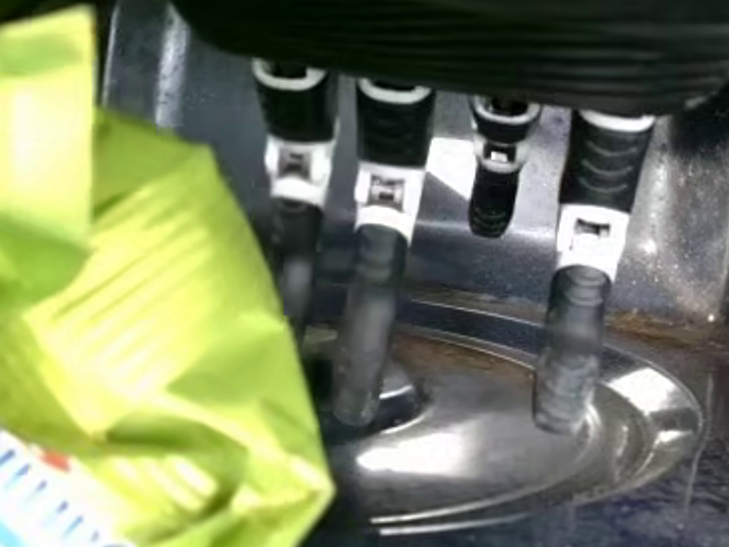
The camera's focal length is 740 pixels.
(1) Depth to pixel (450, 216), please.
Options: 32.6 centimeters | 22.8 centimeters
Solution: 32.6 centimeters
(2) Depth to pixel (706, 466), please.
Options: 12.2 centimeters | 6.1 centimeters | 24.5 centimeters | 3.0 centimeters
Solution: 12.2 centimeters
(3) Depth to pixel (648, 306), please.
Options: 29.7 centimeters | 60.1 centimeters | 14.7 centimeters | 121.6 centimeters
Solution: 29.7 centimeters
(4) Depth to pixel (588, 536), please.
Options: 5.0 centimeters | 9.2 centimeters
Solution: 9.2 centimeters
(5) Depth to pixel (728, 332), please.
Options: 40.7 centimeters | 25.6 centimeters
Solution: 25.6 centimeters
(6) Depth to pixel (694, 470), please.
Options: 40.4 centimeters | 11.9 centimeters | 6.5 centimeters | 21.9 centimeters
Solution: 11.9 centimeters
